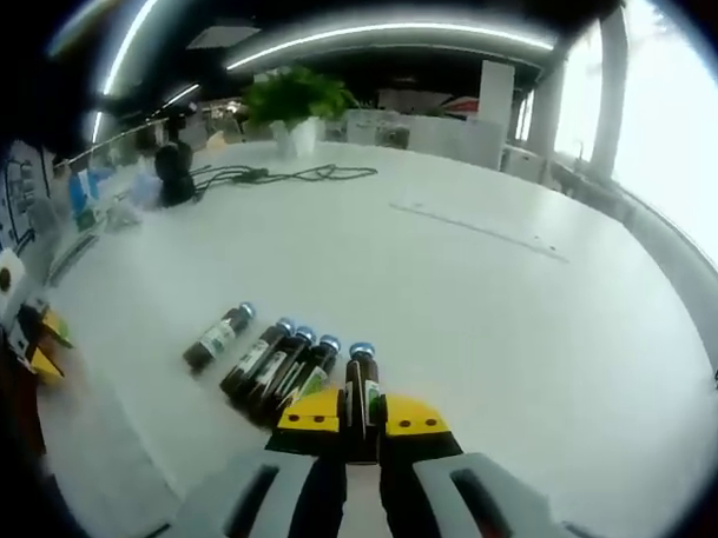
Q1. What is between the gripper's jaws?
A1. a small dark bottle with a blue cap

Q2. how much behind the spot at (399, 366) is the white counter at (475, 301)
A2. 0.052 meters.

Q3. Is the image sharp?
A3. No, it is somewhat blurry, with strong fisheye distortion and dark corners.

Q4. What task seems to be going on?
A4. The gripper seems to be picking up or arranging small dark bottles on a white table.

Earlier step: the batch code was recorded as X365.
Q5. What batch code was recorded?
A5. X365

